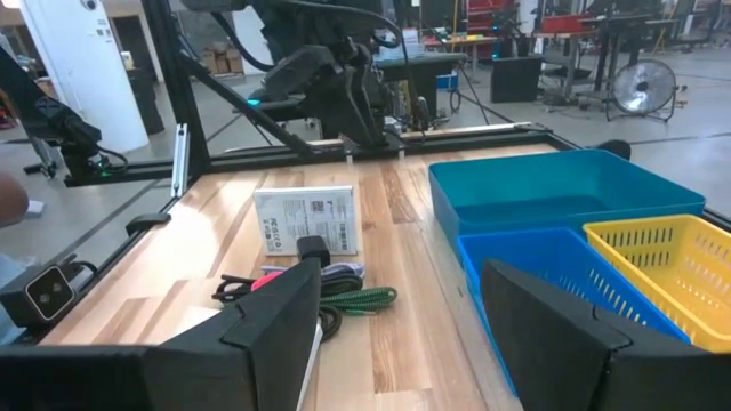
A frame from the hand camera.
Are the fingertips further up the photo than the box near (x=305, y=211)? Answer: No.
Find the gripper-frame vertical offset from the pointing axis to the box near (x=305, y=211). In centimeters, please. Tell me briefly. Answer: Move the gripper 10.1 cm down.
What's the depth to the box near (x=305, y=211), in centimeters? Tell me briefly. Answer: I'd say 43.6 cm.
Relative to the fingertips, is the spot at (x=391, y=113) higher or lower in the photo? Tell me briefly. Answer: In the photo, the spot at (x=391, y=113) appears higher than the fingertips.
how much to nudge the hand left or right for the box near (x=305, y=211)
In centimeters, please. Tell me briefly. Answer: Roughly 8.5 cm left.
